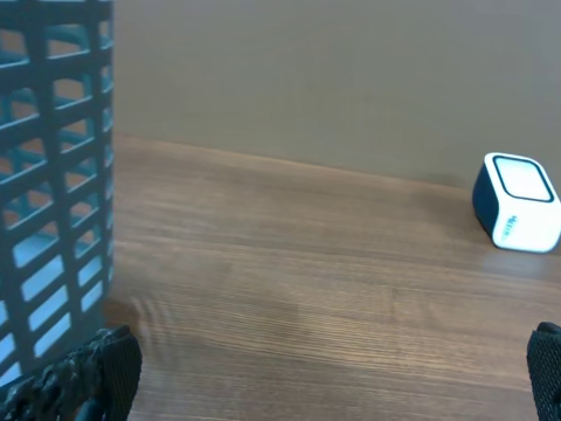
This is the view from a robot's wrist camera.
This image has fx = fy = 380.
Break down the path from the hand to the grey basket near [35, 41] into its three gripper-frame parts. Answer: left 12.1 centimeters, up 6.7 centimeters and forward 9.6 centimeters
